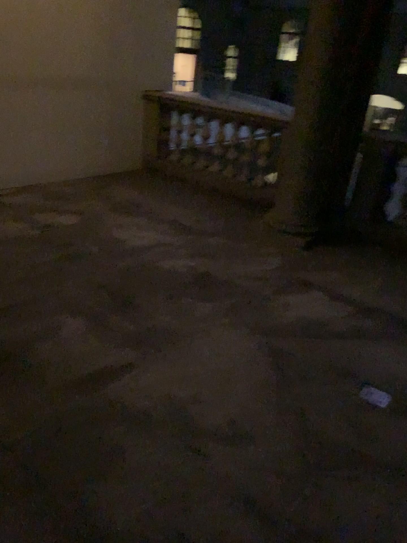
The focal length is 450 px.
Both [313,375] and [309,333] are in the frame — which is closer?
[313,375]

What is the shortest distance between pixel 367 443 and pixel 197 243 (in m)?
2.30

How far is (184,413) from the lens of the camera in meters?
2.07

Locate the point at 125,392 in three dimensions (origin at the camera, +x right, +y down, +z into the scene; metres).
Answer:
(-0.37, 0.61, 2.16)

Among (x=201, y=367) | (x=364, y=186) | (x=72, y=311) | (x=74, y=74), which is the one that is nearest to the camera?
(x=201, y=367)

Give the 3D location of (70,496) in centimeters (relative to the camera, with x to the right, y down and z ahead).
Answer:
(-48, 84, 163)

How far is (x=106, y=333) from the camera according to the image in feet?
8.43

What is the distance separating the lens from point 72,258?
340 centimetres

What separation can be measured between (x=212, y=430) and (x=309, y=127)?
2864mm

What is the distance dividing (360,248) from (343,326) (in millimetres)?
1557

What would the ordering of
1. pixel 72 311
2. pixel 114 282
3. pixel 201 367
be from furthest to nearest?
pixel 114 282 > pixel 72 311 > pixel 201 367

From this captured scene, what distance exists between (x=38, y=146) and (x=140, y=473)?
401 centimetres

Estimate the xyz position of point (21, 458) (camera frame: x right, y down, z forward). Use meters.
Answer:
(-0.71, 0.75, 1.76)

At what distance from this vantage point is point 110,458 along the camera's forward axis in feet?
5.90

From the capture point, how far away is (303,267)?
12.2 feet

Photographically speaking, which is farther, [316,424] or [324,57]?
[324,57]

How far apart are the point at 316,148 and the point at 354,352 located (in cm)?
196

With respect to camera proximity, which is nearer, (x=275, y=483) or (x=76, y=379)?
(x=275, y=483)

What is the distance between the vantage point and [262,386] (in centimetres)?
231

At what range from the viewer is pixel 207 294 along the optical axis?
10.3ft

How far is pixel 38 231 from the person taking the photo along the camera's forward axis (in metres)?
3.77

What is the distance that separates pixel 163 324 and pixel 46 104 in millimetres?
3219

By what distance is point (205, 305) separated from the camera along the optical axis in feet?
9.83
